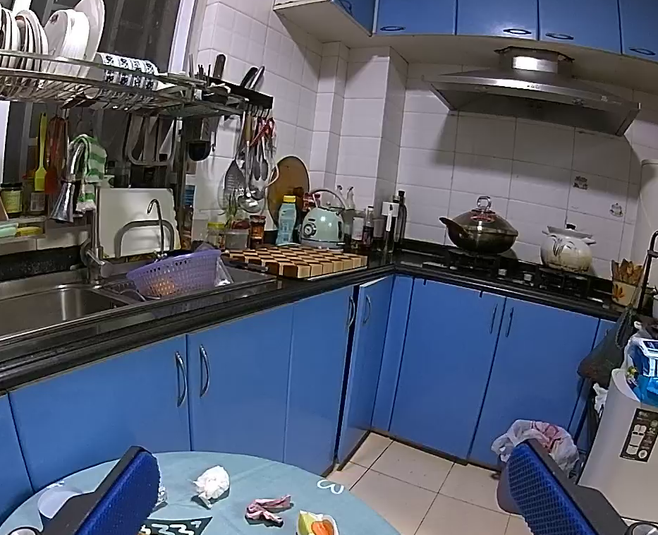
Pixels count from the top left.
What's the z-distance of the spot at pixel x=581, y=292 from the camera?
159.2 cm
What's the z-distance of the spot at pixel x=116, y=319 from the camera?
68.4 cm
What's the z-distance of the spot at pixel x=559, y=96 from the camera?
140.4 cm
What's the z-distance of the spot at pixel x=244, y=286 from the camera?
102.5 cm
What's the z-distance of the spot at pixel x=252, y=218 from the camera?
162.4 cm
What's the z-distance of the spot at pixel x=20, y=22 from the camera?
60.2 cm
